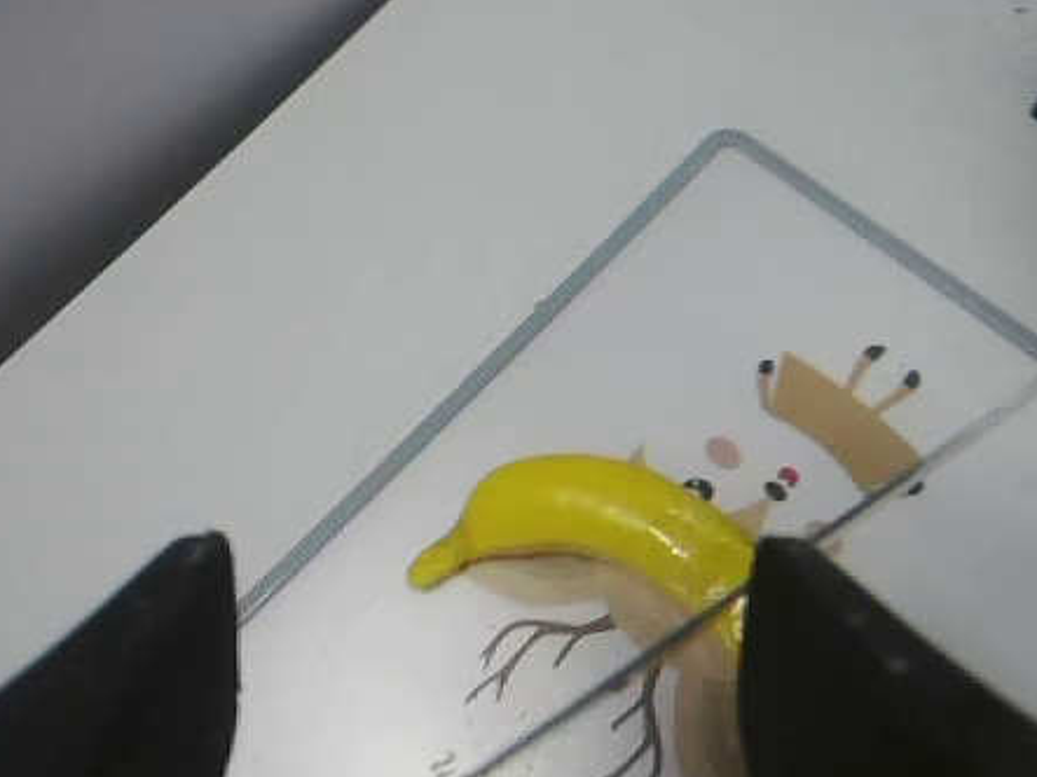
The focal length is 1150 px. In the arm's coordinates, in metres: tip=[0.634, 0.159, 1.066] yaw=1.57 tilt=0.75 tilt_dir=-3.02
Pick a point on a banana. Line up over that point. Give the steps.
Banana: pixel (607, 509)
Spot straight below the gripper: (569, 740)
Gap right in the picture ≈ 0.015 m
Gap up in the picture ≈ 0.069 m
Picture right, in the arm's axes = (cos(yaw), sin(yaw)) = (cos(1.57), sin(1.57)) = (0.001, 1.000)
Picture up, in the arm's axes = (-sin(yaw), cos(yaw)) = (-1.000, 0.001)
Move = gap right × picture right + gap up × picture up = 0.015 × (0.001, 1.000) + 0.069 × (-1.000, 0.001) = (-0.069, 0.015) m
Target = tip + move = (0.634, 0.159) + (-0.069, 0.015) = (0.565, 0.174) m
Distance to move = √((-0.069)² + 0.015²) = 0.071 m
Lined up before moving (within 0.02 m)? 0.071 ≥ 0.02, so no
